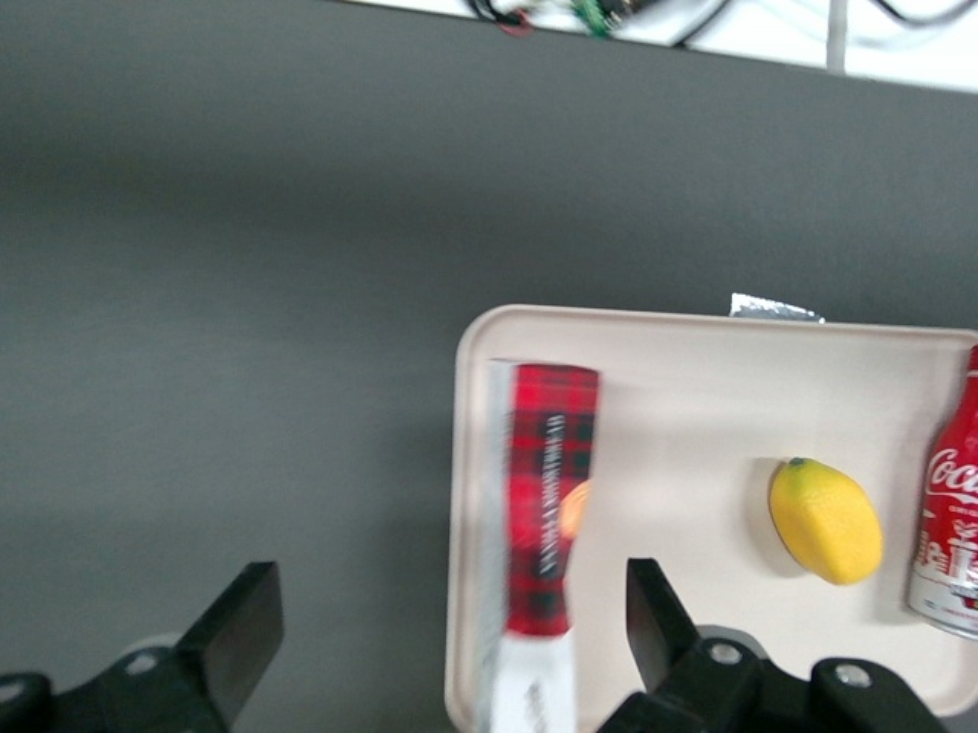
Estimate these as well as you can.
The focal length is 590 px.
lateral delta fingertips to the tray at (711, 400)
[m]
right: 0.16 metres
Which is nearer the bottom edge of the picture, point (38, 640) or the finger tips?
point (38, 640)
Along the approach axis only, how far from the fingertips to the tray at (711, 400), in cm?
22 centimetres
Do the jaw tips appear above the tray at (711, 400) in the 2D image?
no
